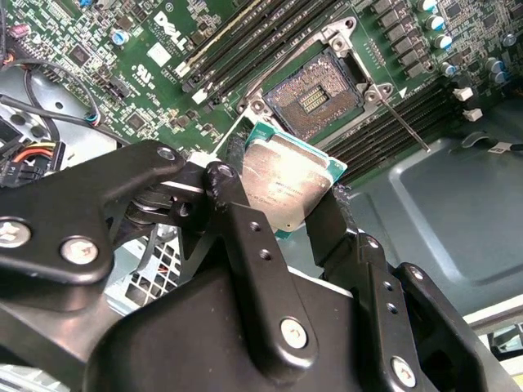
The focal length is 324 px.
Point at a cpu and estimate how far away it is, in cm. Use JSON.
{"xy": [286, 184], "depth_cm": 14.5}
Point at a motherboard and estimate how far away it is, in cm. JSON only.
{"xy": [140, 98], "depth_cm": 24.7}
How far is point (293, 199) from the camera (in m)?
0.15
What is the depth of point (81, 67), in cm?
23.4
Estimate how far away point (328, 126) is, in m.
0.26
